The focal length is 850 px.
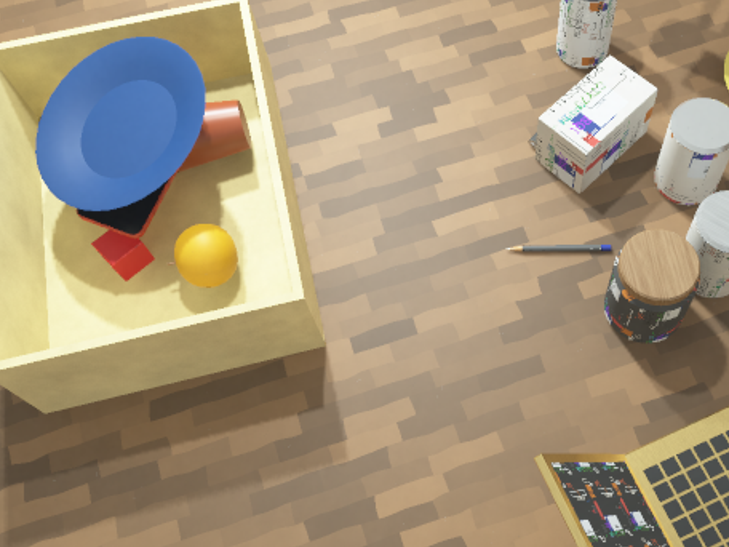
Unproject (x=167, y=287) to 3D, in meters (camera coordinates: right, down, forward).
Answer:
(-0.218, 0.016, 0.992)

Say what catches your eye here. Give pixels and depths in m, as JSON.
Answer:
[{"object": "box", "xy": [593, 123], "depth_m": 0.927}, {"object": "jar", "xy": [651, 285], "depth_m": 0.802}]

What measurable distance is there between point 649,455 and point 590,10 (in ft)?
1.671

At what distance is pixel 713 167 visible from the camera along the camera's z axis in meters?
0.883

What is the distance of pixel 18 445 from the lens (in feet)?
3.059

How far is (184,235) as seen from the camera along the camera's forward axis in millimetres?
942

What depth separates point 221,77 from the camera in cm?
111.8

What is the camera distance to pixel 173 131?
950 mm

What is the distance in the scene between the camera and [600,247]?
3.076 feet

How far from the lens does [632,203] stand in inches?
38.03

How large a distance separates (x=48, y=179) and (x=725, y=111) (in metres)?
0.727

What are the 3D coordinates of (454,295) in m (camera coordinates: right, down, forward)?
(0.101, 0.024, 0.943)

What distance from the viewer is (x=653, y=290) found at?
79.9cm
